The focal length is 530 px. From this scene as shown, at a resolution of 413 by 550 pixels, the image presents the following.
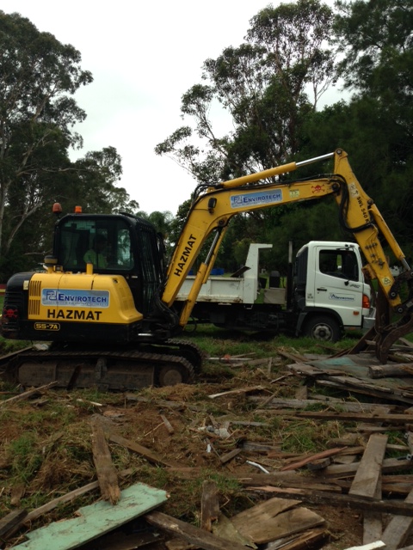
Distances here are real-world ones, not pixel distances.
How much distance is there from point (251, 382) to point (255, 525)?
4.33 metres

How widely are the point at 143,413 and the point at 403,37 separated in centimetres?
1881

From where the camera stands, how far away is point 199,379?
9070 millimetres

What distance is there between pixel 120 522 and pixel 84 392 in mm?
4320

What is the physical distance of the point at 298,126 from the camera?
30016mm

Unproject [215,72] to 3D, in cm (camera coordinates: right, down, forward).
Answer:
(56, -1252, 3247)

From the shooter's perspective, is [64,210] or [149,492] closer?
[149,492]

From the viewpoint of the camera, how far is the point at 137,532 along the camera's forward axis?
4223 mm

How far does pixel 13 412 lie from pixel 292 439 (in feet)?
11.7

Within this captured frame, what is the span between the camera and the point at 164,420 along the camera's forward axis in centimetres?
648

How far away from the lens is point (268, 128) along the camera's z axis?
3052cm

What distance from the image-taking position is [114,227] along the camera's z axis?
344 inches

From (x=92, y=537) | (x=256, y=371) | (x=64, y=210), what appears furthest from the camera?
(x=64, y=210)

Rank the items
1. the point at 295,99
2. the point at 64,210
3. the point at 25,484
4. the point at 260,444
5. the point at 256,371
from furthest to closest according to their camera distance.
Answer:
the point at 64,210 → the point at 295,99 → the point at 256,371 → the point at 260,444 → the point at 25,484

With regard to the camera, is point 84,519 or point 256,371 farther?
point 256,371

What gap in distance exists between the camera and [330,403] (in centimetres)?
714

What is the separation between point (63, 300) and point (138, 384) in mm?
1795

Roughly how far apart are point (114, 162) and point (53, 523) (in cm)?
4263

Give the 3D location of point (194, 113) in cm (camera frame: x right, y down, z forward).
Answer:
(-73, -1014, 3288)

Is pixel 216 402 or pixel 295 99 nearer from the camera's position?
pixel 216 402

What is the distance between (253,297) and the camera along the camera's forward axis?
44.2ft

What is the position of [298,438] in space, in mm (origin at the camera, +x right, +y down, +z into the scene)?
(1045, 1853, 5941)

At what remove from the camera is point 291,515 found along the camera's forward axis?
14.0 ft
